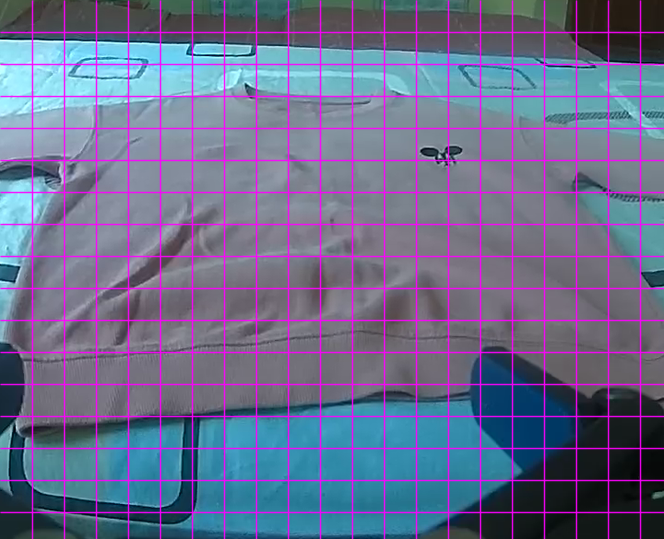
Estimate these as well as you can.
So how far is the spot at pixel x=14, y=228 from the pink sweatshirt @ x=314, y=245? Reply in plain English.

It's about 0.25 m.

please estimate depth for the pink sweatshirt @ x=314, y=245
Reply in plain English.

It's roughly 0.55 m from the lens.

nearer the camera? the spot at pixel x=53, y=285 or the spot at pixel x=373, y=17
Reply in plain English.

The spot at pixel x=53, y=285 is closer.

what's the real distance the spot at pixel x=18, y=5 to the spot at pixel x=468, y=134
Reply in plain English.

The distance is about 1.91 m.

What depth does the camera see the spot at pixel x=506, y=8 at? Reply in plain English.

2.96 m.

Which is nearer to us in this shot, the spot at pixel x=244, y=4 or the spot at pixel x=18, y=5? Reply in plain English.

The spot at pixel x=18, y=5 is nearer.

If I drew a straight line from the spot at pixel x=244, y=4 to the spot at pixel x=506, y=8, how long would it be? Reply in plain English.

Looks like 1.22 m.

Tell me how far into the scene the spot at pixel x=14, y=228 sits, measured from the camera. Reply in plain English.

Estimated at 0.53 m.

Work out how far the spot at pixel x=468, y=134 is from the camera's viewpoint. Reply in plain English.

Maybe 0.77 m.

